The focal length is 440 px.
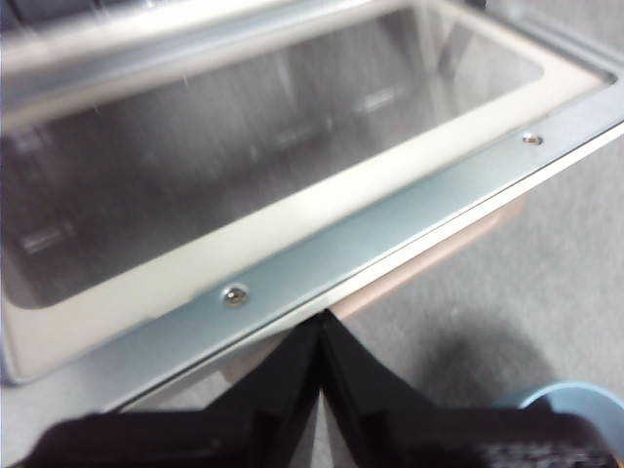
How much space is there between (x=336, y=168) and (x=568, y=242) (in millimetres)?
230

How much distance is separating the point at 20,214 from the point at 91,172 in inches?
1.16

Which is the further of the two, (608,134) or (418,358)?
(418,358)

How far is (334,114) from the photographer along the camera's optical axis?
0.659 ft

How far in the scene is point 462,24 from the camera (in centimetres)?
24.5

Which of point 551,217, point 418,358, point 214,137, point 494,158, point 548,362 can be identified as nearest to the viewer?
point 494,158

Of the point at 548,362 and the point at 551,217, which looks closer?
the point at 548,362

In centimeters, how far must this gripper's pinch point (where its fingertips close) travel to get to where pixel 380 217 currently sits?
4.4

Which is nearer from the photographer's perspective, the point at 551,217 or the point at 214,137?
the point at 214,137

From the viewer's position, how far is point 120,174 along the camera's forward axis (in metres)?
0.18

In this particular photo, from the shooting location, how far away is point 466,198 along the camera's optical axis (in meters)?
0.14

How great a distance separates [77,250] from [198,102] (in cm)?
9.2

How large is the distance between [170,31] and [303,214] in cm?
14.9

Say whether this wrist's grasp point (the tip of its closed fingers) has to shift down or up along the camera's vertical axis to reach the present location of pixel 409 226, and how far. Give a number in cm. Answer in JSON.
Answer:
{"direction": "up", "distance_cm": 3.2}

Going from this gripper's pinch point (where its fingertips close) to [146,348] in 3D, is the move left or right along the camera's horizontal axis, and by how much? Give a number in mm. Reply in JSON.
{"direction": "left", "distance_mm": 46}

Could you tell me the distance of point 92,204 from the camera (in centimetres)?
16.8

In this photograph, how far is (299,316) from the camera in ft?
0.40

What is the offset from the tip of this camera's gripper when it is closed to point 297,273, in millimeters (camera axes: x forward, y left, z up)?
(6, 7, 18)

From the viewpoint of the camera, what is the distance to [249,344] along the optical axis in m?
0.12

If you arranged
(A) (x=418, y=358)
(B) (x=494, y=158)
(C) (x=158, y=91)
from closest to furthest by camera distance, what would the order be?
1. (B) (x=494, y=158)
2. (C) (x=158, y=91)
3. (A) (x=418, y=358)

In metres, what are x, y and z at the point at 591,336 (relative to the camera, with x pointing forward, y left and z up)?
(0.313, -0.192, -0.072)

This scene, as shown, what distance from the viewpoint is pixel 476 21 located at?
9.59 inches

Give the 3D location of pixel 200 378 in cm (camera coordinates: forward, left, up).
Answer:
(11.7, 3.1, -3.8)

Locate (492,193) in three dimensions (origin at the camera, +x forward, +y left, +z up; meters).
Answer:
(0.145, -0.057, 0.013)

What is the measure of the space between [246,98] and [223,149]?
0.04m

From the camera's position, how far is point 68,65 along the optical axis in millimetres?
212

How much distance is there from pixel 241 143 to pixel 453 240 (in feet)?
0.32
